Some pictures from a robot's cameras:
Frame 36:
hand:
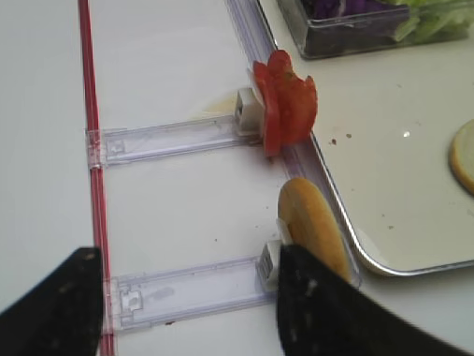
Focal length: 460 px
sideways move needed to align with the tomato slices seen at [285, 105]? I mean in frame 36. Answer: 7.9 centimetres right
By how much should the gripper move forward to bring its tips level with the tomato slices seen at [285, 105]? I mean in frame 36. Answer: Roughly 25.6 centimetres
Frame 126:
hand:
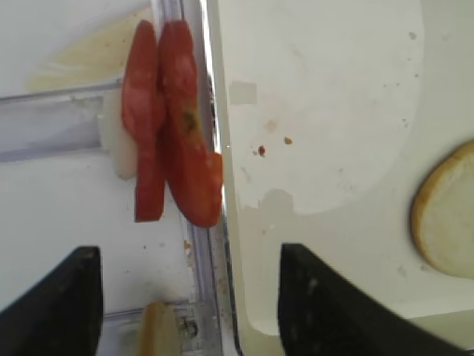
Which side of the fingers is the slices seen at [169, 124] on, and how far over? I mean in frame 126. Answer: 0.8 centimetres left
